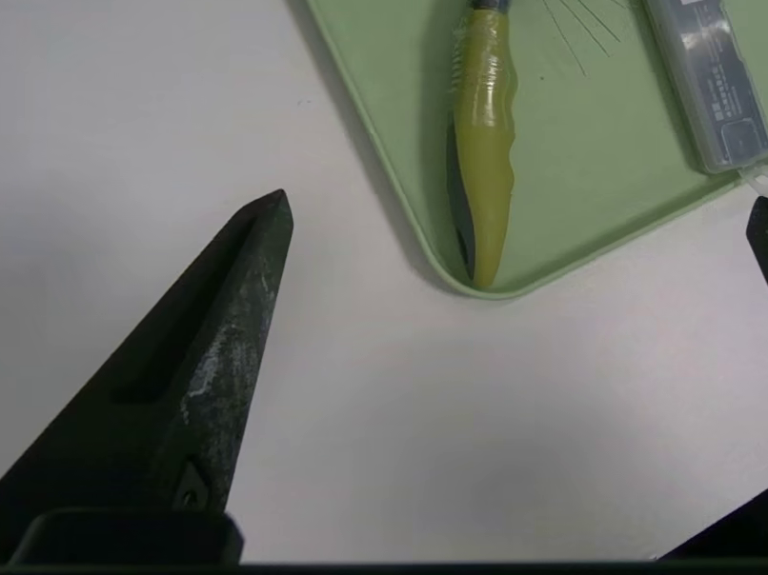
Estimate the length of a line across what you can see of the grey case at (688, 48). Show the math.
True size ~ 3.6 cm
Opposite edges: (664, 57), (733, 33)
Size in the image = sqrt((733 - 664)**2 + (57 - 33)**2) = 73 px
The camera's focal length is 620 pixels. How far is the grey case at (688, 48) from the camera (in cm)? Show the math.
Distance from the camera = focal length * true size / size in the image = 620 * 3.6 / 73 = 30.6 cm
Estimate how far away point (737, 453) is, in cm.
29.8
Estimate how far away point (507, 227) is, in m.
0.26
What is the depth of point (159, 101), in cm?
26.3
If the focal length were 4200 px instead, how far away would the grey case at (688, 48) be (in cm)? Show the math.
Distance from the camera = focal length * true size / size in the image = 4200 * 3.6 / 73 = 207.1 cm
